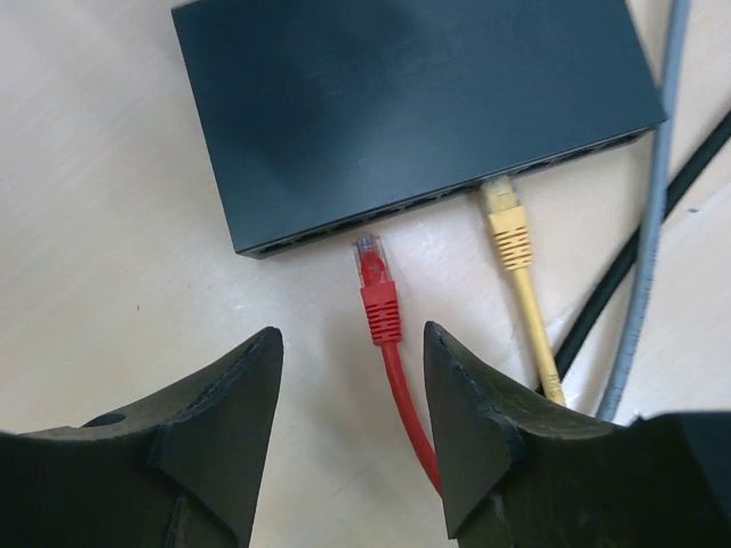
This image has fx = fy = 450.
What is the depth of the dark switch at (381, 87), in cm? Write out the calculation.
Real size ~ 15.9 cm
Endpoints: (204, 135), (631, 21)
Size in the image = sqrt((631 - 204)**2 + (135 - 21)**2) = 442 px
Depth = focal length * real size / size in the image = 450 * 15.9 / 442 = 16.2 cm
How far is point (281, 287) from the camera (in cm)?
18.6
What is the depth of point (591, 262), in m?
0.176
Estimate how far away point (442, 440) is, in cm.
10.5
